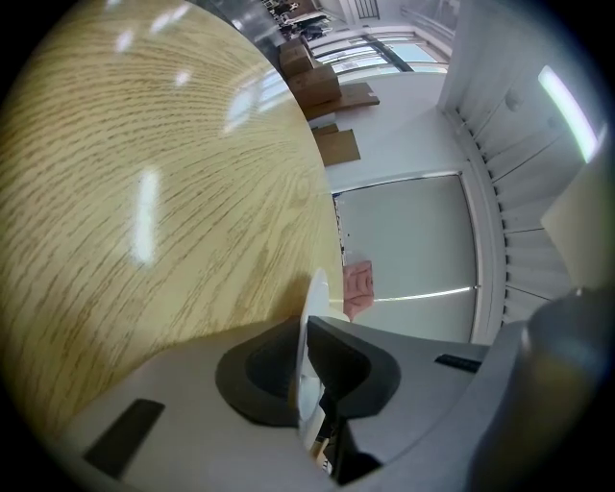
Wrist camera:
What's the distance to point (406,130) from the camera position? -> It's 1.50 m away.
how far is point (356,249) from point (356,148) in real life -> Somewhere around 1.46 m.
Depth reading at point (347,192)? -> 2.01 m from the camera.
depth of point (385,296) -> Approximately 1.80 m.
Report the depth value at point (356,249). -> Roughly 1.96 m from the viewpoint.
What's the distance between point (409,207) and point (406,130)? -> 1.17 m or so.
how far point (431,236) from point (347,192) -> Close to 1.34 m.
